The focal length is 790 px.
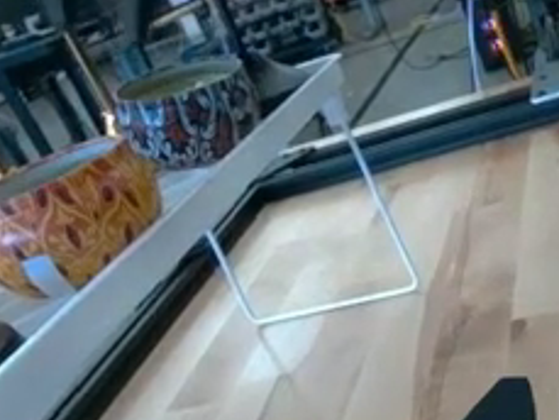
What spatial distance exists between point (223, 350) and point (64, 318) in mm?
339

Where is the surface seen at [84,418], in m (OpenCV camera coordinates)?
(-0.127, 0.142, 0.569)

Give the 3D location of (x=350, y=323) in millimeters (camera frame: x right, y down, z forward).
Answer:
(48, 76, 529)

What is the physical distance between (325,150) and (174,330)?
0.287 meters

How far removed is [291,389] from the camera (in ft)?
1.587

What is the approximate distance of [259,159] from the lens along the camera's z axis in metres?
0.371

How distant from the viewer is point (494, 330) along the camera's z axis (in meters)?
0.440

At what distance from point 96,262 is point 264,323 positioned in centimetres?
31.6

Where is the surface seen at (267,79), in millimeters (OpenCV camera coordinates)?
(-4, -64, 408)

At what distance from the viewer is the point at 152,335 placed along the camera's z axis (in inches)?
25.69

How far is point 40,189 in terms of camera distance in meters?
0.269

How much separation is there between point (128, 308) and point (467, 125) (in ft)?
1.787

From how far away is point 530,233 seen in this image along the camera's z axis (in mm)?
531

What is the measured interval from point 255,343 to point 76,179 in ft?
1.016

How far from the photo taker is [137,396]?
56.8 centimetres

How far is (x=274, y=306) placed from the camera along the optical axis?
605mm

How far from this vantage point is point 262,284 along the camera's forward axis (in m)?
0.648
